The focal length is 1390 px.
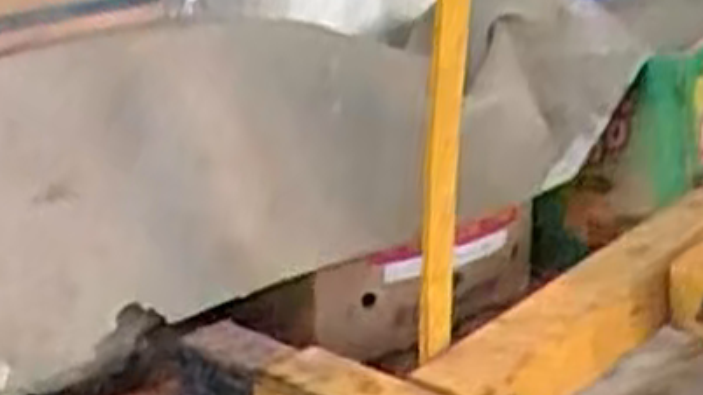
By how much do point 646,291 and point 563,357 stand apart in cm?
20.1

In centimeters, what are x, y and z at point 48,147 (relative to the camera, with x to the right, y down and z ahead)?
(-24.7, -4.0, 114.1)

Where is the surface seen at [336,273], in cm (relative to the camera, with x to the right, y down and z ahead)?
(-1.6, 8.2, 149.3)

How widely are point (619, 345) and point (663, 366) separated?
10.3 centimetres

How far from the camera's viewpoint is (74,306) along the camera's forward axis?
46.37 inches

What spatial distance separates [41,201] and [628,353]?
60.5 centimetres

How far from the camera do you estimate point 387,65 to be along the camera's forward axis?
1.37m

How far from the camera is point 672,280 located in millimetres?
1336

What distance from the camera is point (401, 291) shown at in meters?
1.48

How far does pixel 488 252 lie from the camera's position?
1595 millimetres

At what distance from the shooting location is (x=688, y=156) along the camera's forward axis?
1752 millimetres

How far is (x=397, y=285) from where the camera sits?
147.0 centimetres

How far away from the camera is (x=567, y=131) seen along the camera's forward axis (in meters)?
1.49

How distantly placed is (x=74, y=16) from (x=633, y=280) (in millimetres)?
605

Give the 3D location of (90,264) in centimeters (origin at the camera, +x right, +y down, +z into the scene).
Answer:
(-21.9, 5.6, 117.0)

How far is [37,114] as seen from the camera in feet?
3.70
